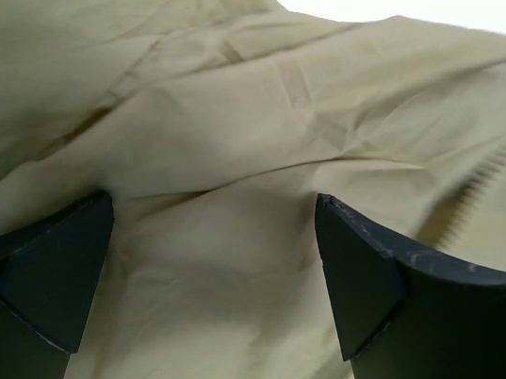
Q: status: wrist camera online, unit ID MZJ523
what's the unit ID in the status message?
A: MZJ523
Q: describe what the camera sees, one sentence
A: A close-up of wrinkled khaki material filling most of the view, with two black gripper fingers at the lower left and right and a bit of white at the top.
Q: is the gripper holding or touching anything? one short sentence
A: The fingers are open with nothing clamped between them, though they may be touching the khaki material.
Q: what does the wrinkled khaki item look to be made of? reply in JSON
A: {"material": "fabric"}
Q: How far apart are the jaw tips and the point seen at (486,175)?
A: 13.7 cm
